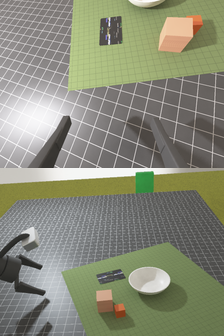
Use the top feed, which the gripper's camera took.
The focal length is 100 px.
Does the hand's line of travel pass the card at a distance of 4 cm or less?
No
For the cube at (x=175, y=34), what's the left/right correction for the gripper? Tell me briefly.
Maybe 10.8 cm right.
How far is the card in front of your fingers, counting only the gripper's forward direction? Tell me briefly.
About 19.0 cm.
